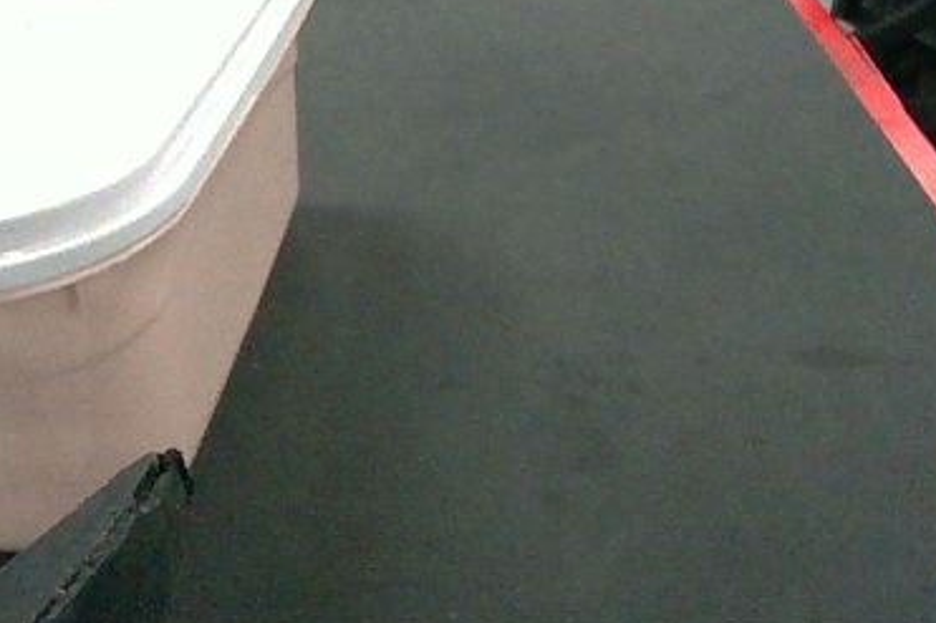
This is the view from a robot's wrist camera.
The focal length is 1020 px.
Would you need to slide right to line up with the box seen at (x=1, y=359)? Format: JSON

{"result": false}

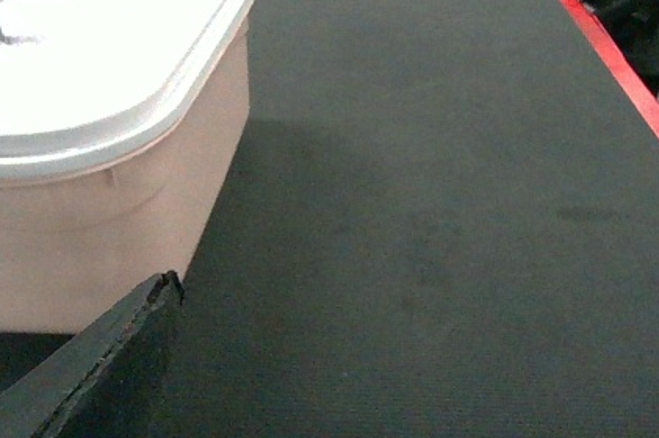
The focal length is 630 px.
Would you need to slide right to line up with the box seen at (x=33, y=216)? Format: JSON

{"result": false}

